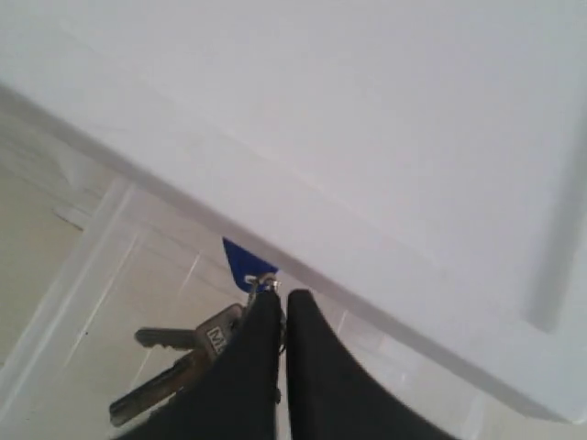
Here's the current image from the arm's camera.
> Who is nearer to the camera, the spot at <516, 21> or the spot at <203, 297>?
spot at <516, 21>
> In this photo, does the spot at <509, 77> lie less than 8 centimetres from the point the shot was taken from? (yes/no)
No
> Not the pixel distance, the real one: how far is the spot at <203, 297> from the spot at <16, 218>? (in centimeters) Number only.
13.6
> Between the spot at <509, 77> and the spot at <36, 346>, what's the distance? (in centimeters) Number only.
30.7
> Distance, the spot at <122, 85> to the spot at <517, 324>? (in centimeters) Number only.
12.4
